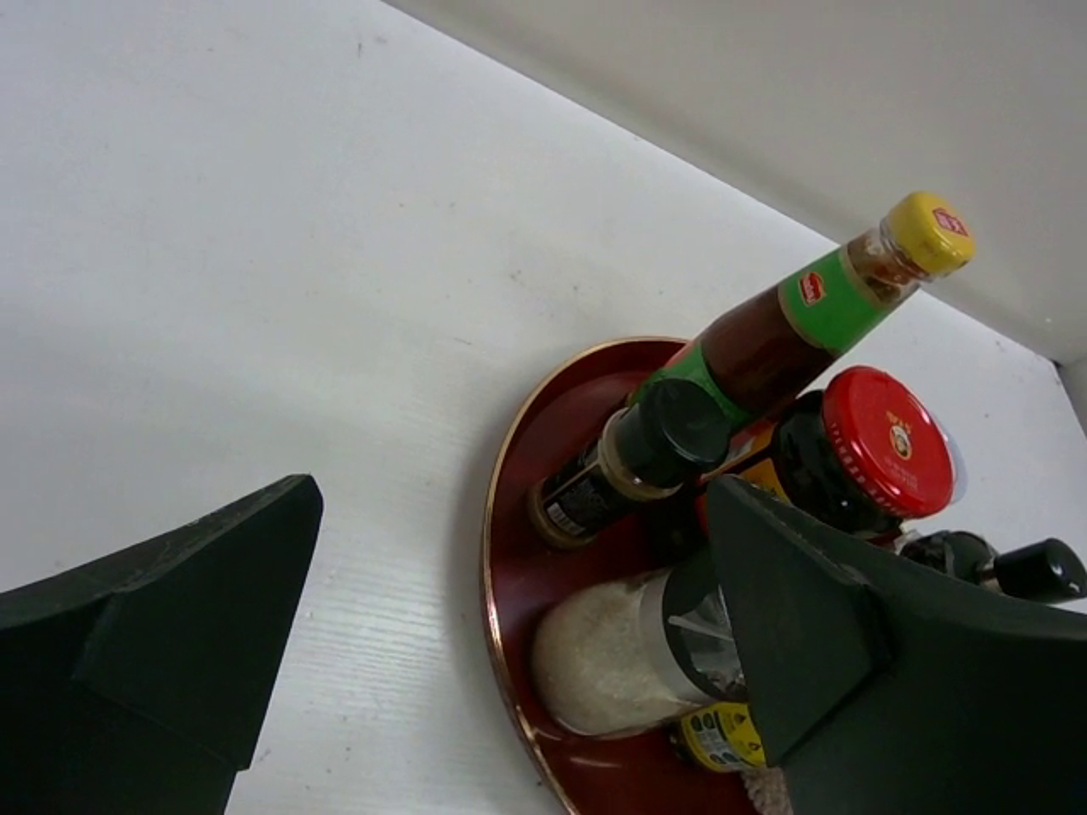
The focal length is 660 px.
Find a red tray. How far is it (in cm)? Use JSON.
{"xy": [636, 773], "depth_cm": 29.2}
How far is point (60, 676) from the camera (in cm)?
7.0
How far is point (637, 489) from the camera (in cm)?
26.9
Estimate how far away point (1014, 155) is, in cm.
56.0
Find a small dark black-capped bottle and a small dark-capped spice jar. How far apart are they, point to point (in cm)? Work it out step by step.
Small dark black-capped bottle: at (1043, 573), depth ~ 26.0 cm
Small dark-capped spice jar: at (663, 442), depth ~ 24.5 cm
Difference across the image ~ 16.3 cm
Depth difference = 26.0 - 24.5 = 1.5 cm
Distance = sqrt(difference across the image**2 + depth difference**2) = sqrt(16.3**2 + 1.5**2) = 16.4 cm
